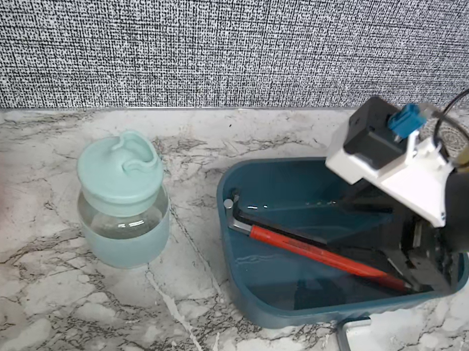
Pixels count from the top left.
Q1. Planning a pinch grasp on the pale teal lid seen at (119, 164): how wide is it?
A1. 0.062 metres.

